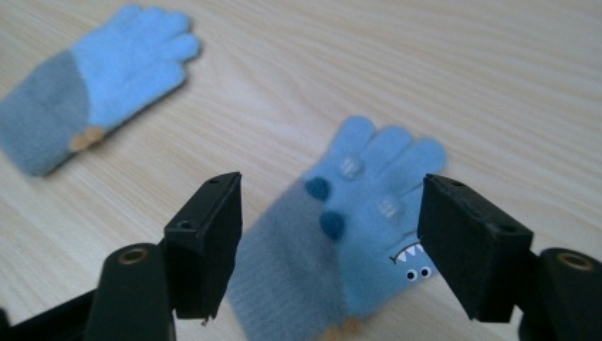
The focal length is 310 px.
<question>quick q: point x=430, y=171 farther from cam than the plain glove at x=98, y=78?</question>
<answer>no</answer>
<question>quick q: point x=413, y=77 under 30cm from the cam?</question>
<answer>yes</answer>
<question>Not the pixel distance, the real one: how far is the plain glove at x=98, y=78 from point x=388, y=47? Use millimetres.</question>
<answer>187</answer>
